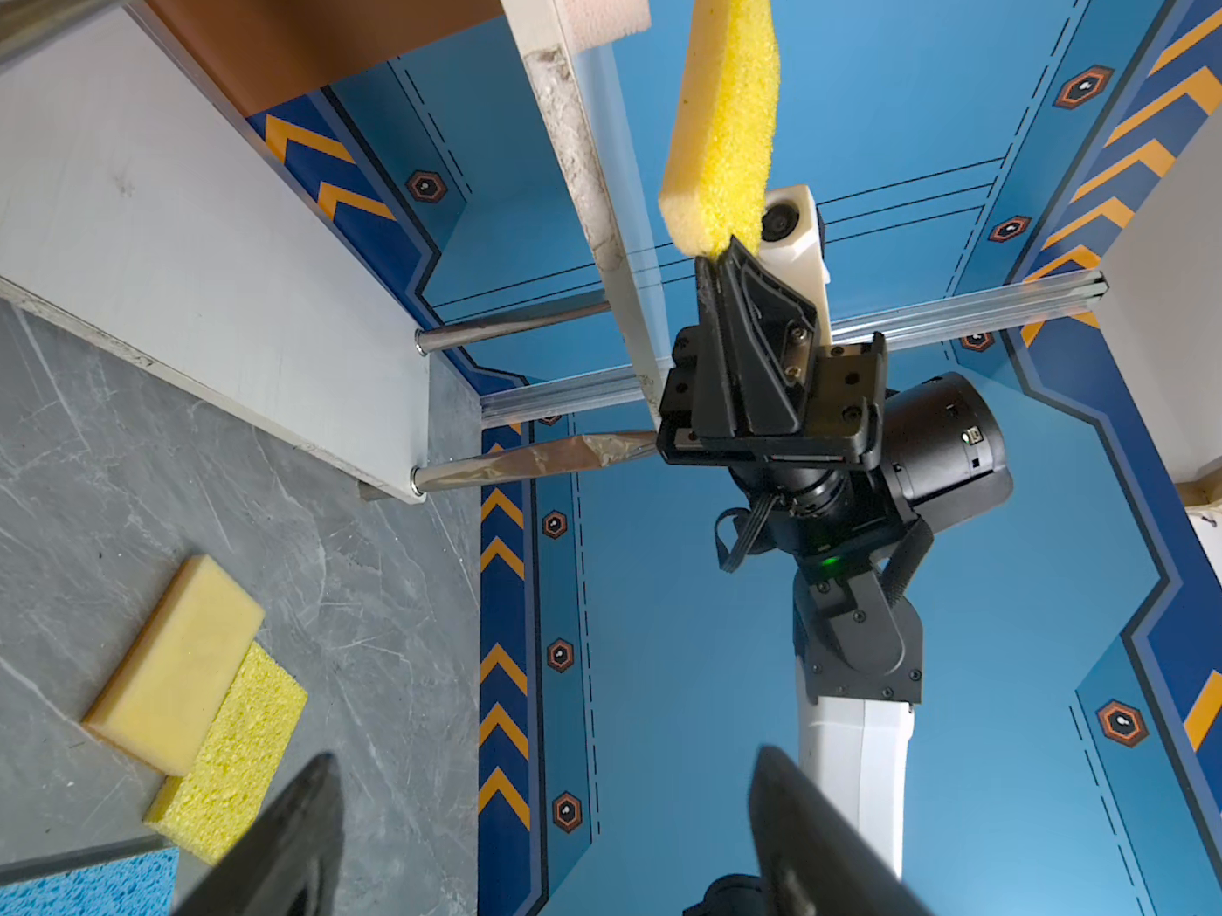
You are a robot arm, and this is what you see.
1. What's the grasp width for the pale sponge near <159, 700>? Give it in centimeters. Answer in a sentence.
To grasp the pale sponge near <159, 700>, the gripper must open about 7.1 centimeters.
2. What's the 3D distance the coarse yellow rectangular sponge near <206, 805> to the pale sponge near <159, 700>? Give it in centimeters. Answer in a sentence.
A straight line from the coarse yellow rectangular sponge near <206, 805> to the pale sponge near <159, 700> would be 8.3 centimeters long.
